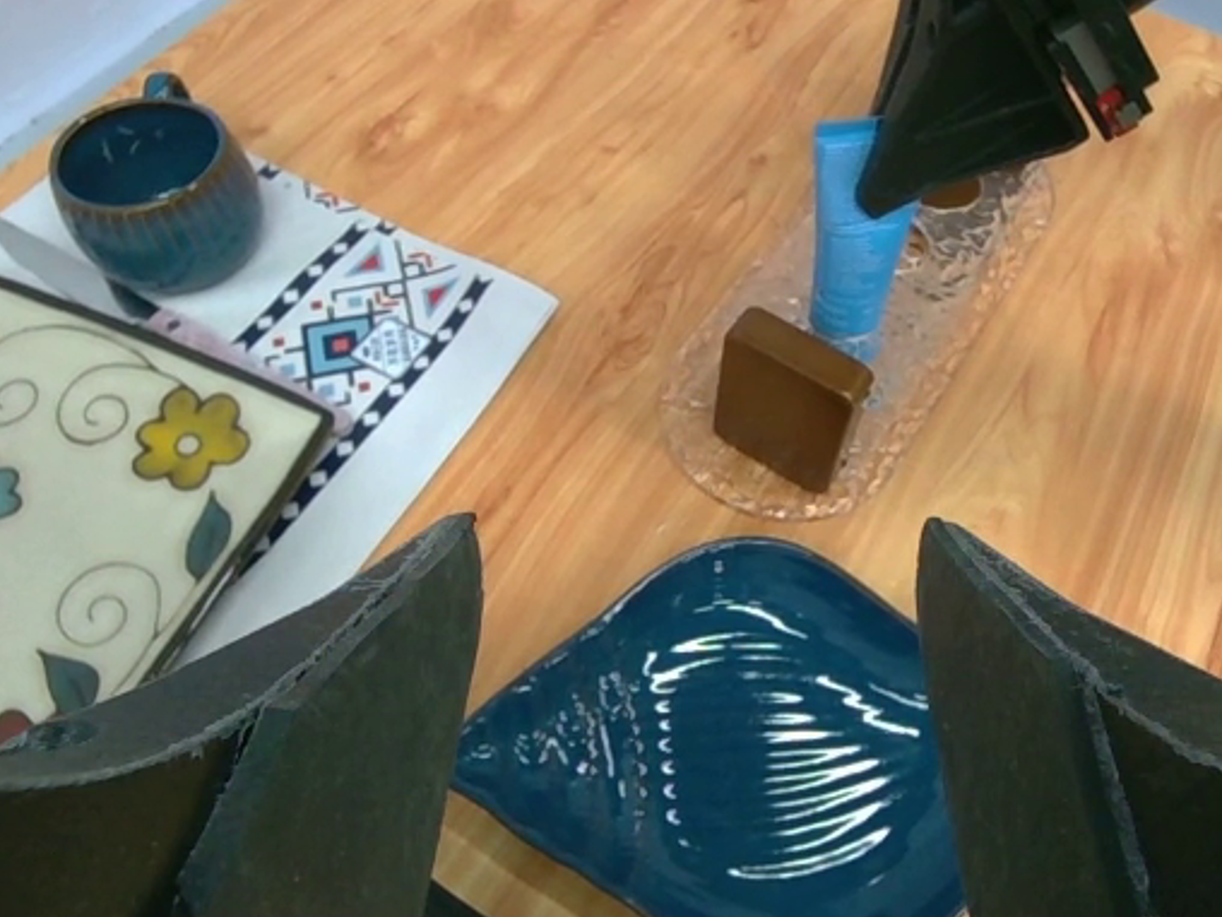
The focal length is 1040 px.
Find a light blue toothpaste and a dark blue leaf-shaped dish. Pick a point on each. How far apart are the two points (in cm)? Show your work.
Light blue toothpaste: at (862, 239), depth ≈ 38.6 cm
Dark blue leaf-shaped dish: at (706, 752), depth ≈ 38.4 cm
Offset across the image ≈ 19.8 cm
Depth offset = 38.6 - 38.4 = 0.2 cm
Distance = sqrt(offset across the image^2 + depth offset^2) = sqrt(19.8^2 + 0.2^2) = 19.8 cm
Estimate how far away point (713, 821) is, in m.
0.370
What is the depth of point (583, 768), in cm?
37.5
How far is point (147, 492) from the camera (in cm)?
43.6
